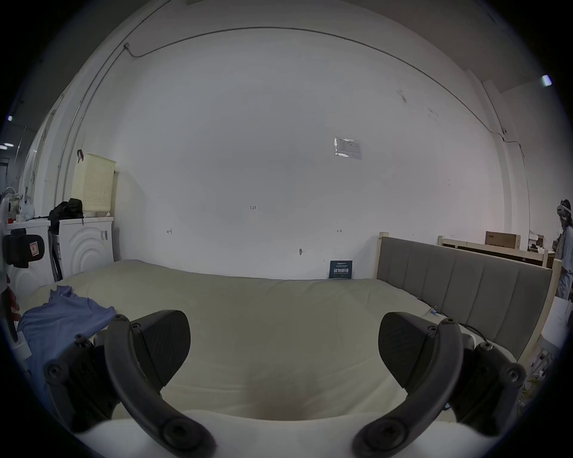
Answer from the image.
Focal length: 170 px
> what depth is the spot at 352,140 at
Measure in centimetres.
114.1 centimetres
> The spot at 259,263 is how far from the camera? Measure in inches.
44.5 inches
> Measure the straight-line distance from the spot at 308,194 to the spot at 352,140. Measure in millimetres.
582 millimetres
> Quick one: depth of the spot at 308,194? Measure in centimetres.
113.5 centimetres
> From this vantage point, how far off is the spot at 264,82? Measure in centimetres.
105.2 centimetres
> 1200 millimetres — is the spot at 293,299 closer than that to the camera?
yes
